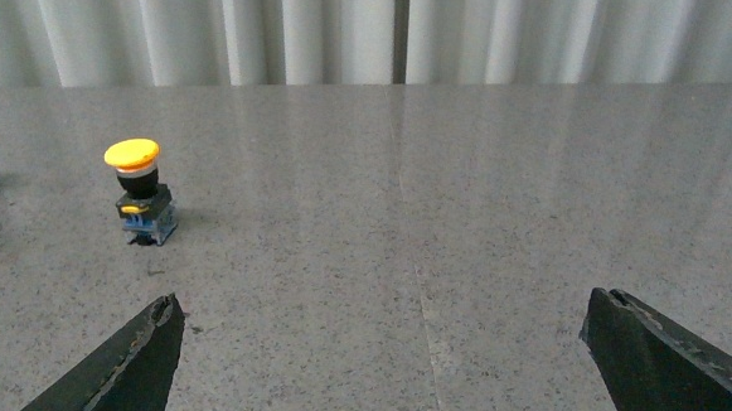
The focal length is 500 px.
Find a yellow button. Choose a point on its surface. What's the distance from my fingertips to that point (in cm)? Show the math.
Where the fingertips would meet: at (368, 307), depth ≈ 10.0 cm
Yellow button: at (134, 154), depth ≈ 35.7 cm
Forward = object depth − fingertip depth = 35.7 − 10.0 = 25.7 cm
Right of the fingertips ≈ -14.7 cm
Down from the fingertips ≈ -5.1 cm
Straight-line distance = √(forward² + right² + down²) = √(25.7² + (-14.7)² + (-5.1)²) = 30.0 cm
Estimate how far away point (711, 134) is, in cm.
56.3
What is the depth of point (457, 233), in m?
0.398
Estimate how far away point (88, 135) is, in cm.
57.8
